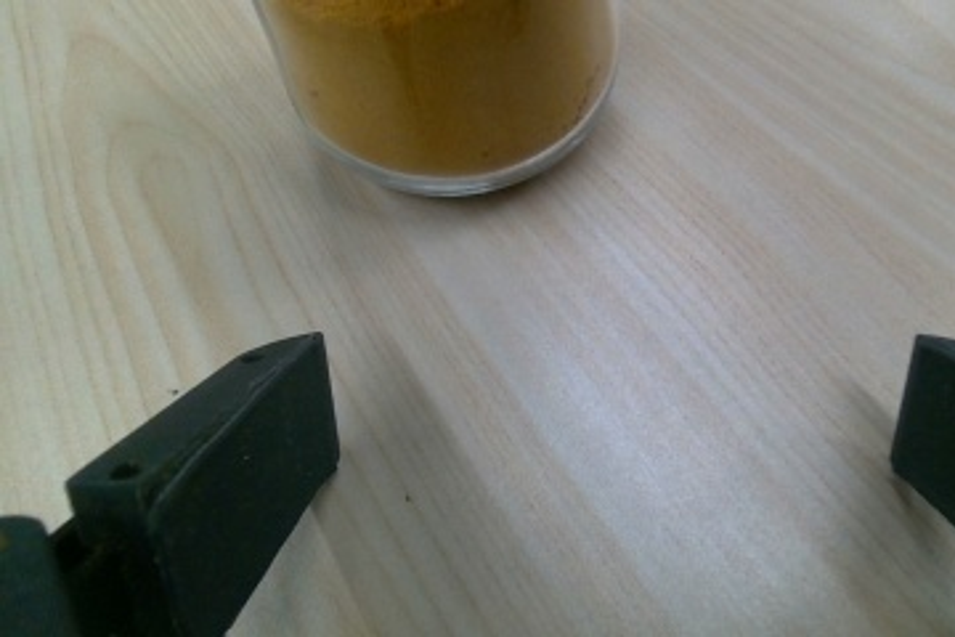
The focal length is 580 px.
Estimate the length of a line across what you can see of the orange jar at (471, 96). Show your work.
Actual size ≈ 8.1 cm
Endpoints: (290, 96), (603, 96)
Size in pixels = 603 - 290 = 313 px
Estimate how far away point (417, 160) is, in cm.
14.7
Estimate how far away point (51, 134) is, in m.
0.168
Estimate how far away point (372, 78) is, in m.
0.127
